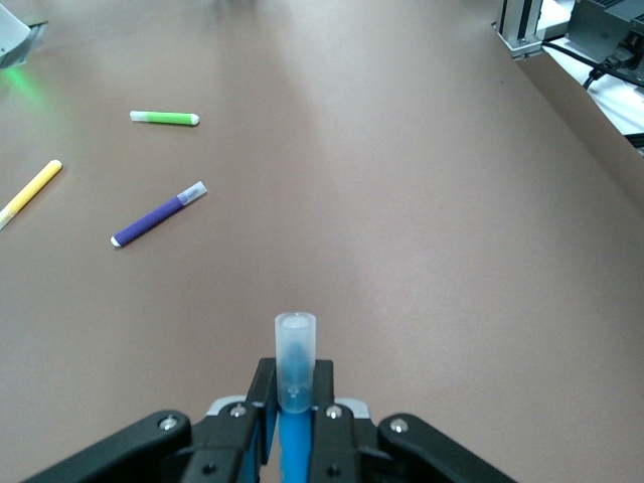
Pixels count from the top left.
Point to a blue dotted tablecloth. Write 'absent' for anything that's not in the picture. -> absent
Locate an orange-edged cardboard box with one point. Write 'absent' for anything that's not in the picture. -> absent
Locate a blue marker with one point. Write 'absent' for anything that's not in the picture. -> (296, 353)
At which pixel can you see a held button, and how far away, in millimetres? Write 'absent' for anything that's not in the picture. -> absent
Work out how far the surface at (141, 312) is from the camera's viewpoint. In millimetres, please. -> 421 millimetres
